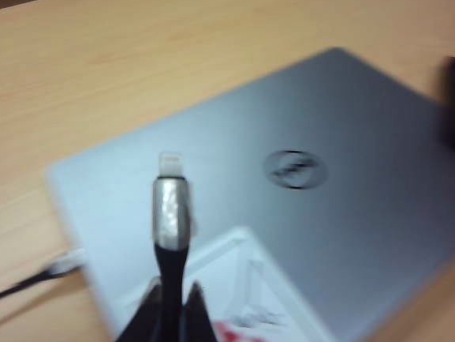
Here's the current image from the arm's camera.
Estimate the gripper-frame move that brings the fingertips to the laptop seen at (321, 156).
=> right 0.097 meters, down 0.062 meters and forward 0.186 meters
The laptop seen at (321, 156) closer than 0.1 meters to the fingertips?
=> no
